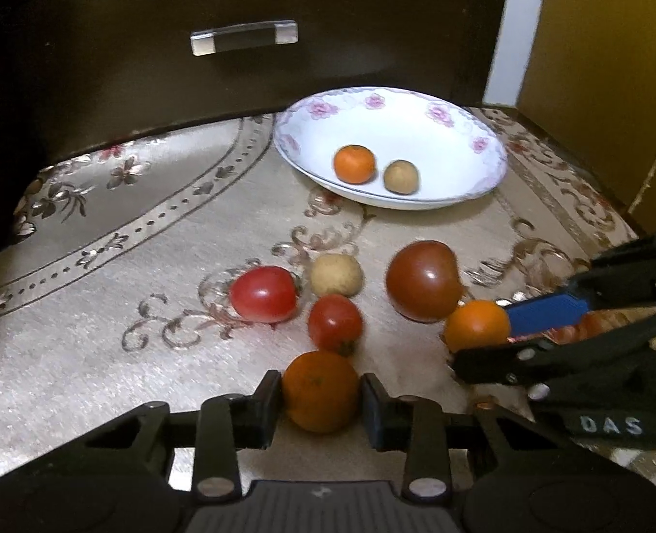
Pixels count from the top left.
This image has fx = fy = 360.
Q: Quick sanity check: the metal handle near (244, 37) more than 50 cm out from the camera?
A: No
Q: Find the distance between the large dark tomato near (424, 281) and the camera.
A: 16.7 cm from the camera.
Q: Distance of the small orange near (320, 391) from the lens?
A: Approximately 13.1 cm.
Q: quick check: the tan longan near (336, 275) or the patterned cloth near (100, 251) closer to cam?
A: Looks like the tan longan.
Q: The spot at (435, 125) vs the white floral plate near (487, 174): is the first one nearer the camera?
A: No
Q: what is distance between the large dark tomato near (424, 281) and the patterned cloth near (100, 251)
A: Roughly 21.2 cm.
